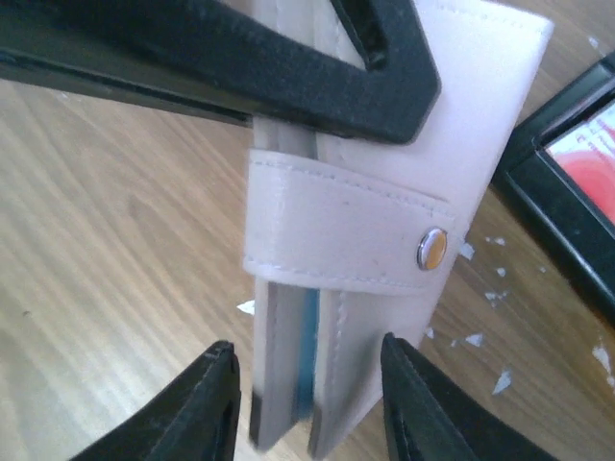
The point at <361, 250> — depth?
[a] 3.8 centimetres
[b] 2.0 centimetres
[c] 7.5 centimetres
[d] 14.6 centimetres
[c]
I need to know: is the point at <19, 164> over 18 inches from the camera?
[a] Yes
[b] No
[b]
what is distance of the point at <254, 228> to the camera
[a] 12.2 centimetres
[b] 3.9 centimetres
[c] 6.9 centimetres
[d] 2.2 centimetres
[c]
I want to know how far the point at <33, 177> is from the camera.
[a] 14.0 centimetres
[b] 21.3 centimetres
[b]
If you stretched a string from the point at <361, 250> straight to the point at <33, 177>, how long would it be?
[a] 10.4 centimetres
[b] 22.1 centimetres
[b]
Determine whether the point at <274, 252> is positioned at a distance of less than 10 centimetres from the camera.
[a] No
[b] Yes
[b]
